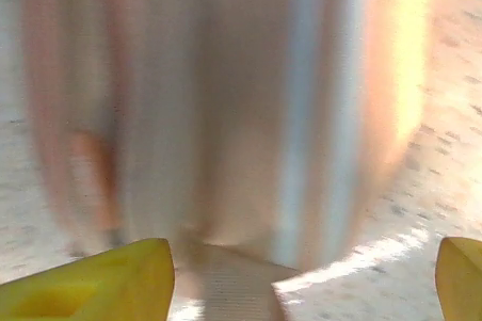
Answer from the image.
How far is the pencil case at x=233, y=48 from my fingertips?

0.076 m.

